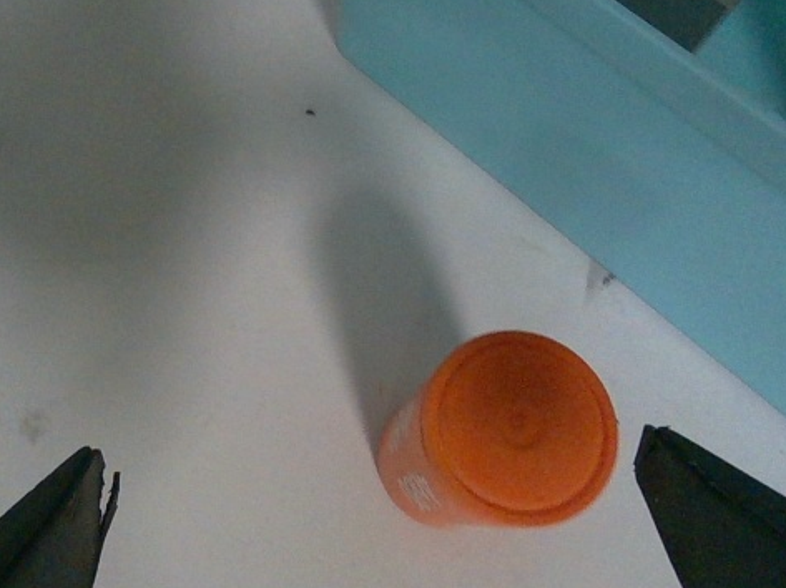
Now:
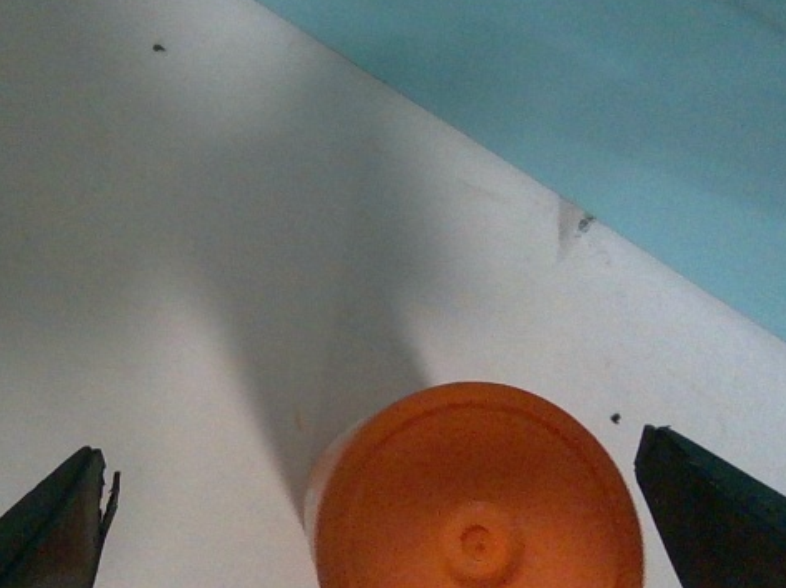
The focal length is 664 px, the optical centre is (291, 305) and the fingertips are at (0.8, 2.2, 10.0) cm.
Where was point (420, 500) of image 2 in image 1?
[489, 393]
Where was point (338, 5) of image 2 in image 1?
[448, 102]
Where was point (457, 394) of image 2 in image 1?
[518, 339]
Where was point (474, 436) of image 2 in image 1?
[526, 364]
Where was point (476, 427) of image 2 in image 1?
[527, 359]
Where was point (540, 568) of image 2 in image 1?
[555, 444]
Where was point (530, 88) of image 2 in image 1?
[580, 177]
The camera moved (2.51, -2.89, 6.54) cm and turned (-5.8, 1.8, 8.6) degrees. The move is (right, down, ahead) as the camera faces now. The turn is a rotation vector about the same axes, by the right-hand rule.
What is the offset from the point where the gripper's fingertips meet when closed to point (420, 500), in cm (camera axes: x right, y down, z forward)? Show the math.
Match in image 1: (489, 393)
Lens distortion: small
Corrected for the turn = (489, 393) rotated by (5.8, -1.8, -8.6) degrees = (471, 297)
Shift in y = 297 - 500 = -203 px
Pixels from centre = 297 - 305 = -8 px
Depth = (focal length * move down - pixels from centre * move ahead) / shift = (664 * (-2.89) - (-8) * 6.54) / (-203) = (-1918.96 - (-52.32)) / (-203) = -1866.64 / (-203) = 9.2 cm
Right of the camera = (x - centre x) * depth / focal length = (420 - 291) * 9.2 / 664 = 1.8 cm
Down from the camera = (y - centre y) * depth / focal length = (500 - 305) * 9.2 / 664 = 2.7 cm
Offset = (right, down, depth) - fingertips = (1.8, 2.7, 9.2) - (0.8, 2.2, 10.0) = (1.0, 0.5, -0.8) cm
If I closed now, would that point be between the fingertips? yes
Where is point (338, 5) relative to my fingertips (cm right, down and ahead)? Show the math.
Match in image 1: (448, 102)
Lens distortion: small
Corrected for the turn = (448, 102) rotated by (5.8, -1.8, -8.6) degrees = (394, 7)
Shift in x = 394 - 338 = 56 px
Pixels from centre = 394 - 291 = 103 px
Depth = (focal length * move right - pixels from centre * move ahead) / shift = (664 * 2.51 - 103 * 6.54) / 56 = (1666.64 - 673.62) / 56 = 993.02 / 56 = 17.7 cm
Right of the camera = (x - centre x) * depth / focal length = (338 - 291) * 17.7 / 664 = 1.3 cm
Down from the camera = (y - centre y) * depth / focal length = (5 - 305) * 17.7 / 664 = -8.0 cm
Offset = (right, down, depth) - fingertips = (1.3, -8.0, 17.7) - (0.8, 2.2, 10.0) = (0.5, -10.2, 7.7) cm
If I closed now, would that point be between the fingertips? no
